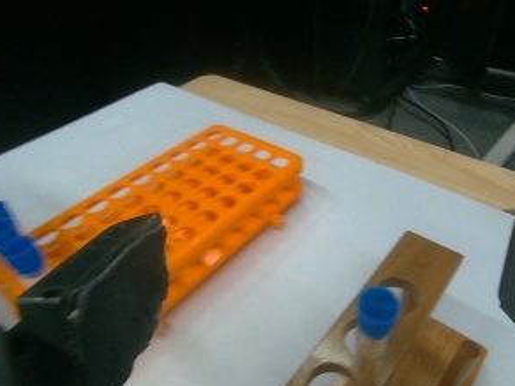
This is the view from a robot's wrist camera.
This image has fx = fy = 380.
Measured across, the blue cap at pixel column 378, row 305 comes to 0.6 inches.
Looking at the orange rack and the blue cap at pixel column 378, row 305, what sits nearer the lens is the blue cap.
